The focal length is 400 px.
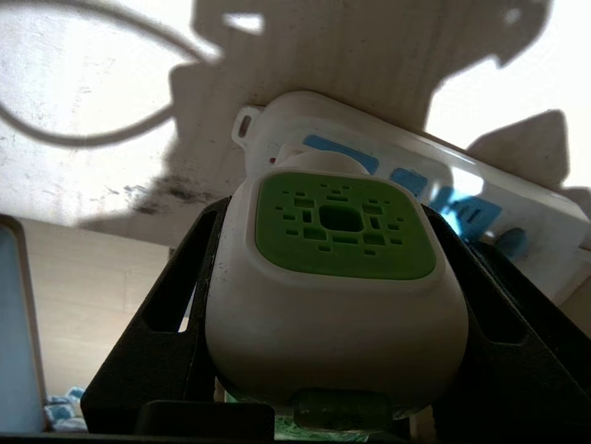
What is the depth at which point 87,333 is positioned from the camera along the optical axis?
1162 mm

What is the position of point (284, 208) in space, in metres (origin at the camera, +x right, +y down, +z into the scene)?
(-0.003, -0.003, 0.085)

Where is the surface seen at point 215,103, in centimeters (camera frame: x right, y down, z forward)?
(-3.7, -5.4, 18.4)

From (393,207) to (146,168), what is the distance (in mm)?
150

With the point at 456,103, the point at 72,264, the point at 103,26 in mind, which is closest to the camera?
the point at 103,26

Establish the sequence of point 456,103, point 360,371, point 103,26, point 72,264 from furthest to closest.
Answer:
point 72,264
point 456,103
point 103,26
point 360,371

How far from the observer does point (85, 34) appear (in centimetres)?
16.4

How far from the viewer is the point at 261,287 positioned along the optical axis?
0.231 ft

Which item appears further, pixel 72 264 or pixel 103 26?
pixel 72 264

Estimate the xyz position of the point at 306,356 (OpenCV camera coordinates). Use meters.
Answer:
(0.002, 0.023, 0.069)

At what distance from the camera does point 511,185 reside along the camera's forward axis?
0.191 metres

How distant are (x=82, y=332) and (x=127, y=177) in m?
1.147

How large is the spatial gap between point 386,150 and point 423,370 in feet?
0.379

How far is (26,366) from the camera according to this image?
1095mm

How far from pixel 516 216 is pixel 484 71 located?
69mm

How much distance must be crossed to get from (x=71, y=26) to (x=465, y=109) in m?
0.177

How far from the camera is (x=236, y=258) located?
0.075 m

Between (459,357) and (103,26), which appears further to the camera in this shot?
(103,26)

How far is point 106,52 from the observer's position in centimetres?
16.8

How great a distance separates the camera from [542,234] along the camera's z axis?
0.661ft

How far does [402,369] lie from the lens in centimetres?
7.1

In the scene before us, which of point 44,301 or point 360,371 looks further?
point 44,301

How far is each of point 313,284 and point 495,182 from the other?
0.491 ft
